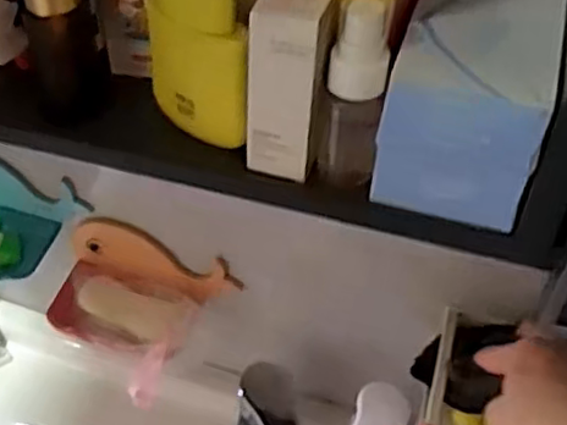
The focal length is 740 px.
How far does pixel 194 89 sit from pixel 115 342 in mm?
309

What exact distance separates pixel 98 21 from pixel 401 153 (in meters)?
0.184

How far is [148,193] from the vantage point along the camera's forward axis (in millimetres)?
678

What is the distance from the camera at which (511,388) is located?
0.457 meters

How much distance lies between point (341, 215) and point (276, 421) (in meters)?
0.231

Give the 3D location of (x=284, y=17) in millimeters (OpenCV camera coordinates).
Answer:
(0, -81, 308)

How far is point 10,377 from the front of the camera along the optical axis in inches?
28.95

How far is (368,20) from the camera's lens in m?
0.309

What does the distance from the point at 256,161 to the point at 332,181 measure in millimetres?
39

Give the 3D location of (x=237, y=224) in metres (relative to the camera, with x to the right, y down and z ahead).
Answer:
(-0.044, 0.011, 0.687)

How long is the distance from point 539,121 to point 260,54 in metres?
0.111

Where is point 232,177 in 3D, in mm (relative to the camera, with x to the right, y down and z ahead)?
(-28, -19, 404)

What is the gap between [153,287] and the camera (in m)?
0.644

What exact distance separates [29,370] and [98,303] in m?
0.184

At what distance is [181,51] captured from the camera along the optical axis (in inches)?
13.93

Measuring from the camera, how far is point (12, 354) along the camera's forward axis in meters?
0.756

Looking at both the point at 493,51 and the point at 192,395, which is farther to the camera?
the point at 192,395

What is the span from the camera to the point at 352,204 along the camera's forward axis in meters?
0.377

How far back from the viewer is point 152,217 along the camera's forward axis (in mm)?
679
